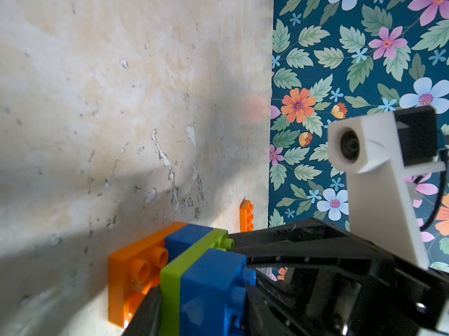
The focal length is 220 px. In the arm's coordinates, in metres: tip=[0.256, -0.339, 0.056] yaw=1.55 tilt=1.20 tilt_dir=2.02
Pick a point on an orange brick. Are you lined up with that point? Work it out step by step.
Orange brick: at (136, 274)
Where the gripper would land if lowered vertically: (151, 283)
Gap right in the image ≈ -0.011 m
Gap up in the image ≈ 0.009 m
Image right, in the arm's axes = (cos(yaw), sin(yaw)) = (cos(1.55), sin(1.55)) = (0.021, 1.000)
Image up, in the arm's axes = (-sin(yaw), cos(yaw)) = (-1.000, 0.021)
Move = gap right × image right + gap up × image up = -0.011 × (0.021, 1.000) + 0.009 × (-1.000, 0.021) = (-0.009, -0.011) m
Goal = tip + move = (0.256, -0.339) + (-0.009, -0.011) = (0.247, -0.350) m
Distance to move = √((-0.009)² + (-0.011)²) = 0.014 m
Lined up (within 0.02 m)? 0.014 < 0.02, so yes
